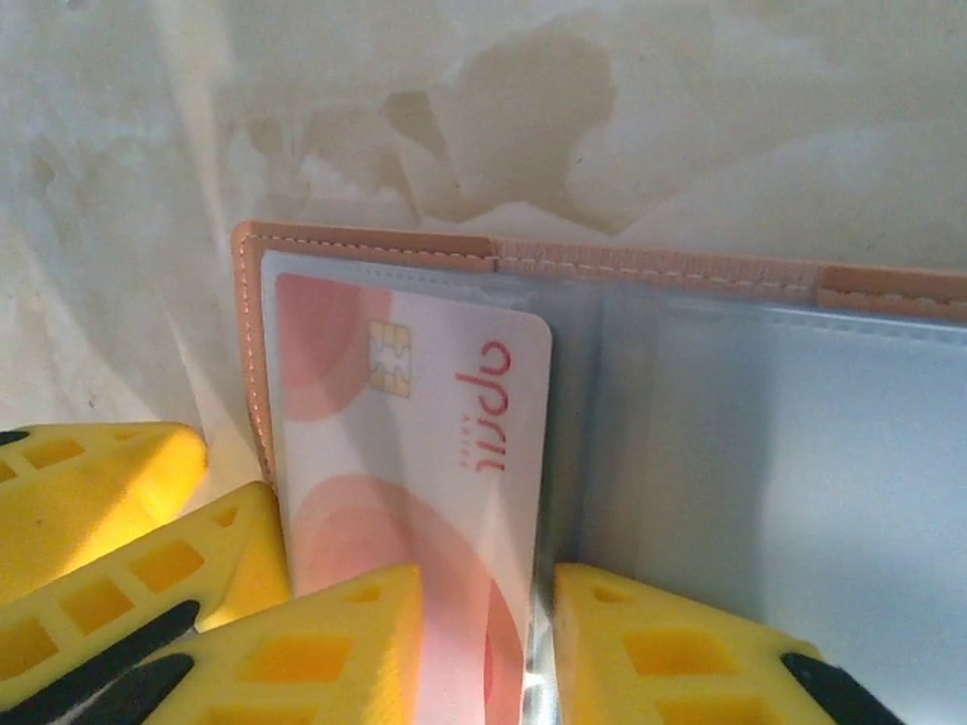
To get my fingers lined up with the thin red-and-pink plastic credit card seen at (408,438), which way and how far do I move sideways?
left by 12 millimetres
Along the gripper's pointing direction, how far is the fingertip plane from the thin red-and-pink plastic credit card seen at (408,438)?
9 millimetres
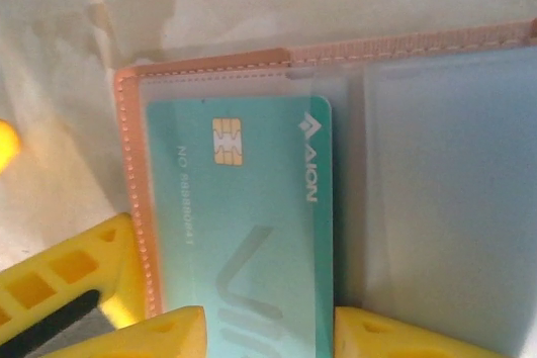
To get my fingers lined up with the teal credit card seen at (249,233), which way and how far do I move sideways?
left by 5 millimetres
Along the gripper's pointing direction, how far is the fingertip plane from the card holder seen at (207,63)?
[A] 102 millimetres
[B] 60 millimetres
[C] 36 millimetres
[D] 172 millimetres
C
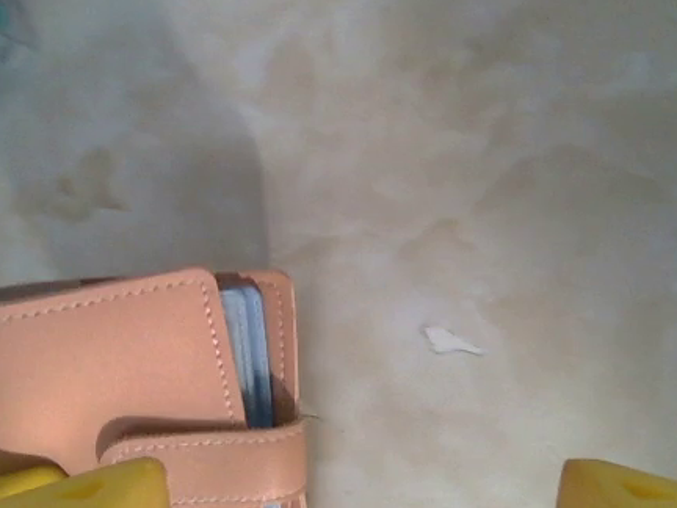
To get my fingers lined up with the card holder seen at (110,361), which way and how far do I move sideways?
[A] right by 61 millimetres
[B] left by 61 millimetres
B
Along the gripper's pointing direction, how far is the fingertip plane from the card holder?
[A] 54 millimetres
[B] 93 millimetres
A
